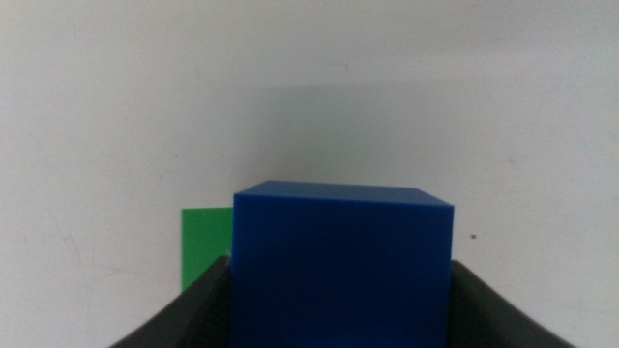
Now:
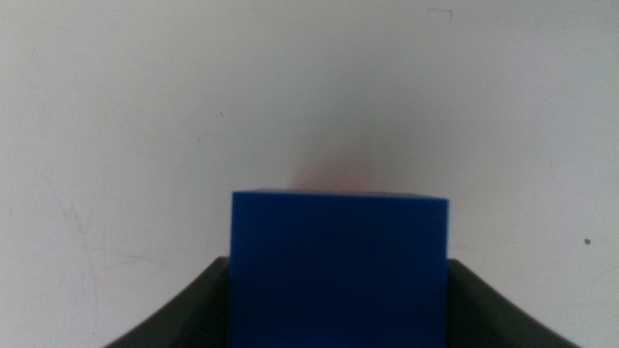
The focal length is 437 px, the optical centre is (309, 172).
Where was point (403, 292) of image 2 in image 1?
moved
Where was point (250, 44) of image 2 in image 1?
[206, 101]
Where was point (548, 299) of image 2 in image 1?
hidden
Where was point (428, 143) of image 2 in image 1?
[355, 169]
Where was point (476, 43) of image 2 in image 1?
[390, 84]
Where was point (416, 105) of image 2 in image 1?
[343, 139]
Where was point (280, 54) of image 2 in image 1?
[230, 106]
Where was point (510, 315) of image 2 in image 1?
on the gripper
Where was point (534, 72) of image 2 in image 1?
[440, 104]
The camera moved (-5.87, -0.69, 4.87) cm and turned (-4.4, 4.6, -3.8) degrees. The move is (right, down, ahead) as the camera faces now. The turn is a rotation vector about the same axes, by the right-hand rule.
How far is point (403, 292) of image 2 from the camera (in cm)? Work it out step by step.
In image 1: it moved, so can't triangulate
Depth by eye ≈ 10.9 cm
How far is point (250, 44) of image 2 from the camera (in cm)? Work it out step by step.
In image 1: (206, 101)
Lens distortion: small
Without the rotation = (206, 101) rotated by (4.4, -4.6, 3.8) degrees = (172, 56)
Shift in x = 172 - 250 = -78 px
Pixels from centre = 172 - 309 = -137 px
Depth = (focal length · move right - pixels from centre · move ahead) / shift = (437 · (-5.87) - (-137) · 4.87) / (-78) = (-2565.19 - (-667.19)) / (-78) = -1898 / (-78) = 24.3 cm
